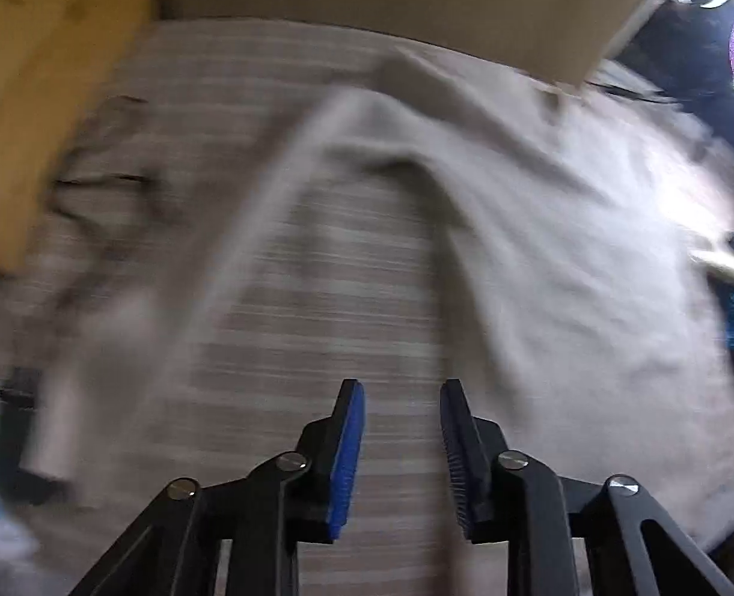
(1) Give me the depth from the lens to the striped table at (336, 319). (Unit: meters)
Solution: I'd estimate 0.234 meters.
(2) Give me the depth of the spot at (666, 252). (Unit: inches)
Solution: I'd say 13.0 inches.
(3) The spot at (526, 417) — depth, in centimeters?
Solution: 23.1 centimeters.
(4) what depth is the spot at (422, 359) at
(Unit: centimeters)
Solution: Close to 23.6 centimeters.
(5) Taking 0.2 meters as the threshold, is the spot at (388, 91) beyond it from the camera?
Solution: yes
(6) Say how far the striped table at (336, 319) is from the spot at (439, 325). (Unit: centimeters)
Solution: Best guess: 6.9 centimeters.
